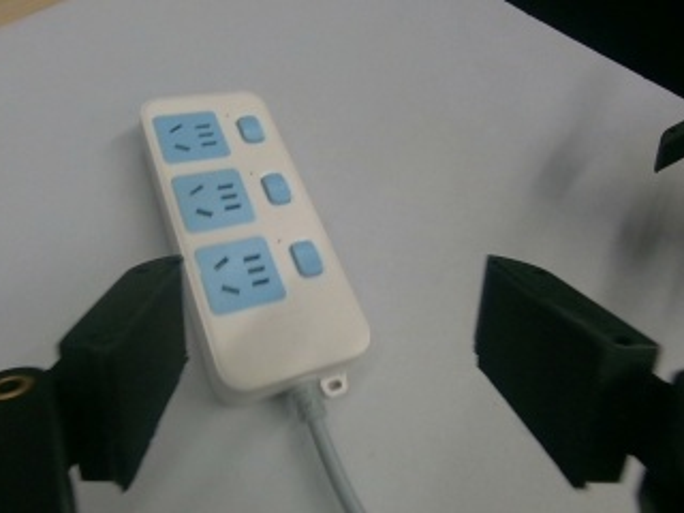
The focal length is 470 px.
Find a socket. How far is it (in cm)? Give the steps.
Position in the image: (242, 281)
Endpoints: (204, 283), (274, 265)
Size in pixels = sqrt((274 - 204)^2 + (283 - 265)^2) = 72 px
Actual size ≈ 3.3 cm
Depth = focal length * actual size / size in pixels = 470 * 3.3 / 72 = 21.5 cm
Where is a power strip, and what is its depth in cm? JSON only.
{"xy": [276, 315], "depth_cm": 20.3}
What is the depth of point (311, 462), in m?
0.202
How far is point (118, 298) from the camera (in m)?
0.082
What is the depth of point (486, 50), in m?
0.396
